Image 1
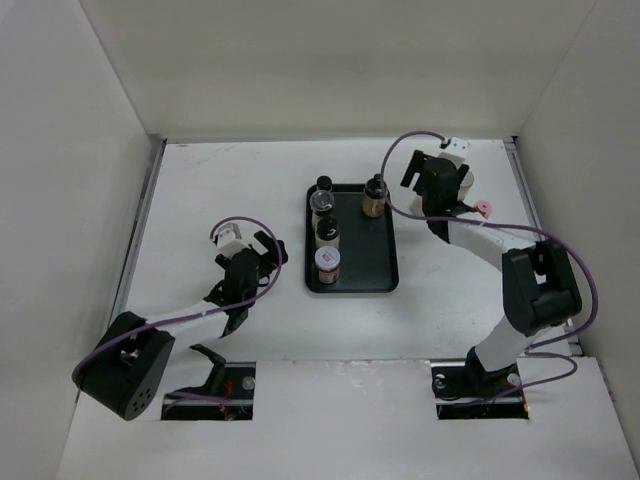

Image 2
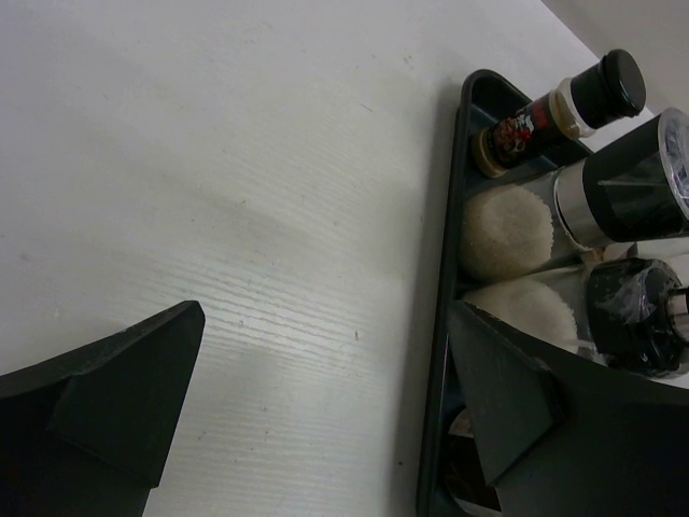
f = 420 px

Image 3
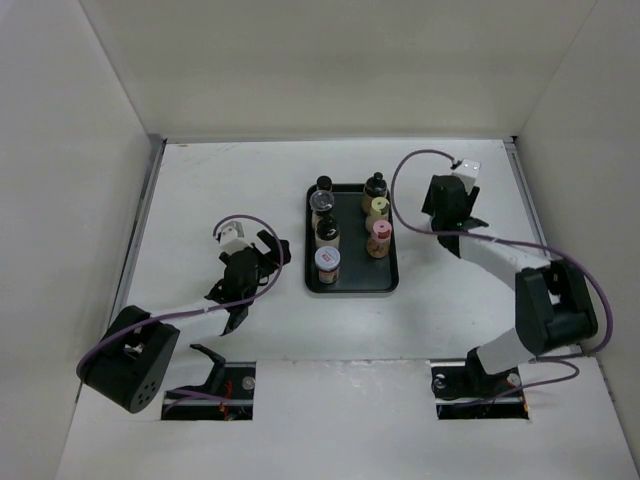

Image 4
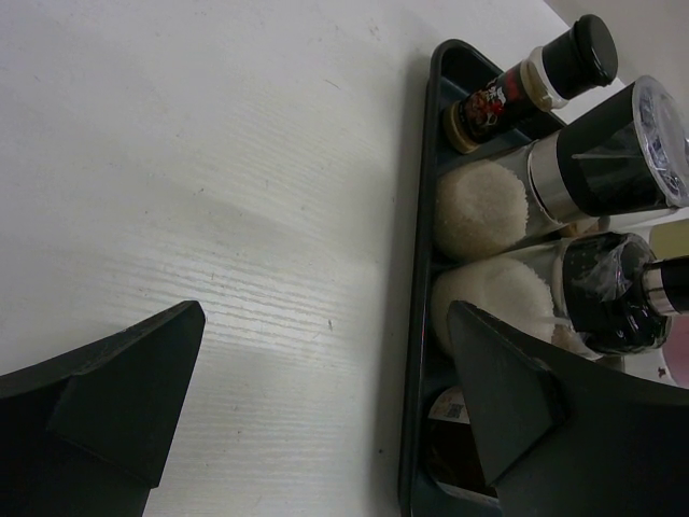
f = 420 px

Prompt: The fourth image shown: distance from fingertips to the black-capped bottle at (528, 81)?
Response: I'd put it at 209 millimeters.

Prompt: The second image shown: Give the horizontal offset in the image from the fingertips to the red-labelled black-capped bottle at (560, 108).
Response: Probably 147 millimeters right.

